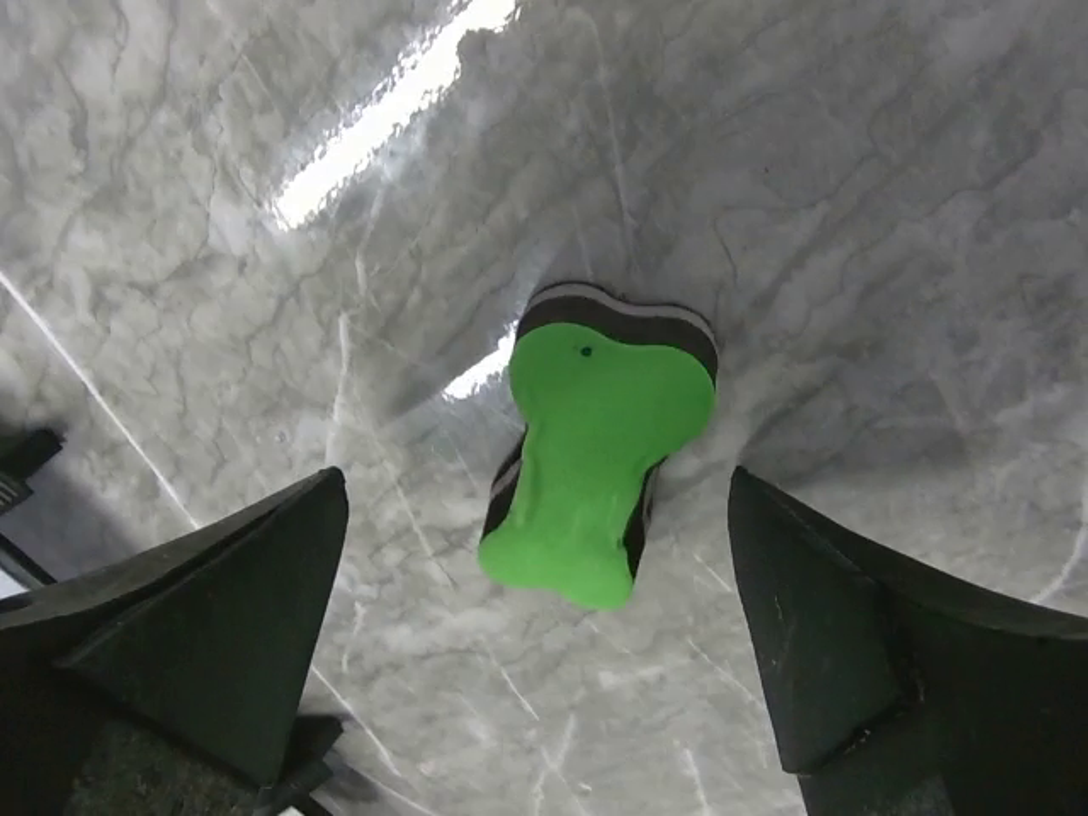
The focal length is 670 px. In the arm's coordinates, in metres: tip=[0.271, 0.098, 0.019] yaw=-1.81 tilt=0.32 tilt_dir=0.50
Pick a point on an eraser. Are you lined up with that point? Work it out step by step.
Eraser: pixel (599, 451)
Spot straight below the gripper: (533, 487)
Gap right in the image ≈ 0.016 m
Gap up in the image ≈ 0.019 m
Image right, in the arm's axes = (cos(yaw), sin(yaw)) = (cos(-1.81), sin(-1.81)) = (-0.237, -0.972)
Image up, in the arm's axes = (-sin(yaw), cos(yaw)) = (0.972, -0.237)
Move = gap right × image right + gap up × image up = 0.016 × (-0.237, -0.972) + 0.019 × (0.972, -0.237) = (0.015, -0.020) m
Target = tip + move = (0.271, 0.098) + (0.015, -0.020) = (0.286, 0.078) m
Length of the move = √(0.015² + (-0.020)²) = 0.025 m
Lined up (within 0.02 m)? 0.025 ≥ 0.02, so no
